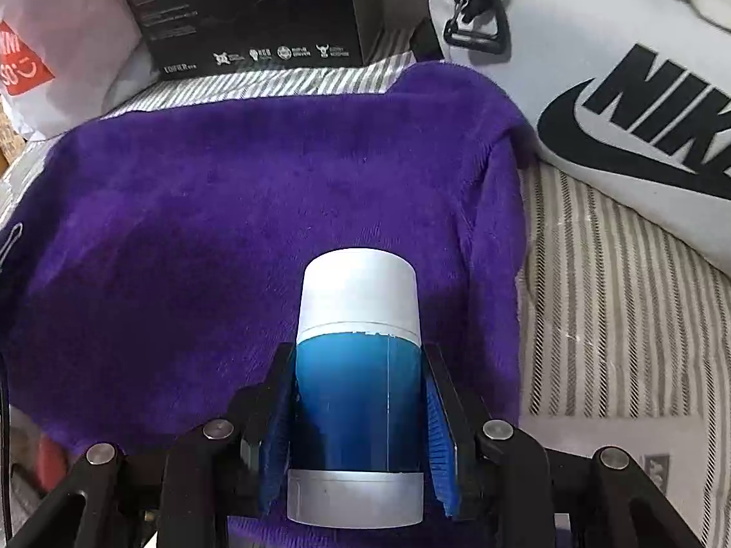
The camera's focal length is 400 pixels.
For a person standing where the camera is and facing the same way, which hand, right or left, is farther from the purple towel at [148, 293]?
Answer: right
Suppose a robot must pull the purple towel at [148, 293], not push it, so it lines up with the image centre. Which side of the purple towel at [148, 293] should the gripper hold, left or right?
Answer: right
